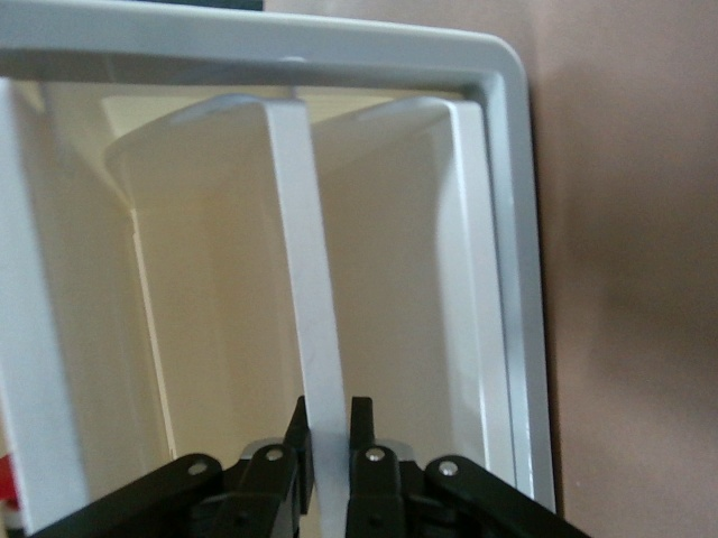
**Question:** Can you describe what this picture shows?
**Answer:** A black two-fingered gripper straddles a white divider in a pale, open-topped plastic container with a grey rim, beside a plain brownish surface.

**Question:** How far is the surface at x=637, y=234 from me, looking through this camera? I need it in centimeters. Format: JSON
**Answer:** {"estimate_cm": 12.7}

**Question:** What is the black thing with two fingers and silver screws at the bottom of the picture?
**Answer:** It is the gripper that the camera is mounted with.

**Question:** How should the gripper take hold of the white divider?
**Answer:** Close the two fingers on opposite faces of the thin divider and grip it gently but firmly.

